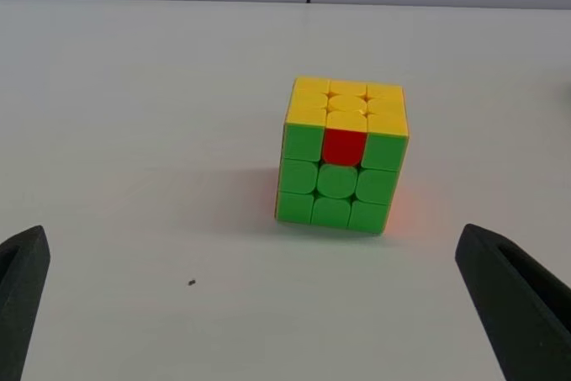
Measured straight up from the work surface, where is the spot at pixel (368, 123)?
It's 2 inches up.
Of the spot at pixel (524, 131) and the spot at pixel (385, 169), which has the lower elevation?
It's the spot at pixel (524, 131).
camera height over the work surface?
The camera is at 7 inches.
